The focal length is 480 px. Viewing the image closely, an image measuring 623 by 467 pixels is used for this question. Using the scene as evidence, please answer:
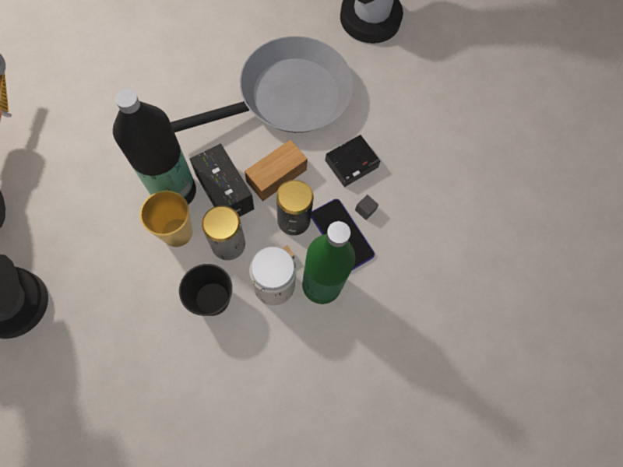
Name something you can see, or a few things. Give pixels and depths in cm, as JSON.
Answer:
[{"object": "cup", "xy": [167, 217], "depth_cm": 92.0}, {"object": "block", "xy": [276, 170], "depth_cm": 93.2}, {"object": "pan", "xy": [288, 86], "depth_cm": 105.2}]

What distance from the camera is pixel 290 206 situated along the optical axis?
83.1cm

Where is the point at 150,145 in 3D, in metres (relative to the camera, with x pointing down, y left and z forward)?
(-0.134, 0.243, 0.723)

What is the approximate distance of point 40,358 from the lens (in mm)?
842

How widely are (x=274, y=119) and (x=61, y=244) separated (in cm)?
49.0

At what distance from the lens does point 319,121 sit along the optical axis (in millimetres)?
1027

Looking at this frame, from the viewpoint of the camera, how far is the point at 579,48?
3.727 ft

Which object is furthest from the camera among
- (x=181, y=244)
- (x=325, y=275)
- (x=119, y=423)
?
(x=181, y=244)

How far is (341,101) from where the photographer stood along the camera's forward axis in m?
1.031

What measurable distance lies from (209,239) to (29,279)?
33.9cm

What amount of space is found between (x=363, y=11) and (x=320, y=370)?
0.775 metres

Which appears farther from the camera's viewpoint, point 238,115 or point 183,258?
point 238,115

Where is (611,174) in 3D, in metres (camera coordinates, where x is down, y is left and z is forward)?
(-0.126, -0.644, 1.027)

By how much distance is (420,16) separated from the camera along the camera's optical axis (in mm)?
1142

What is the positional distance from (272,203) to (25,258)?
0.475 metres

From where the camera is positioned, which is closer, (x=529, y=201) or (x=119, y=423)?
(x=119, y=423)

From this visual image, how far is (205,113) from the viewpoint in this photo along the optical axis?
954mm

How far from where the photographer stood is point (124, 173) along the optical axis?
0.967 metres
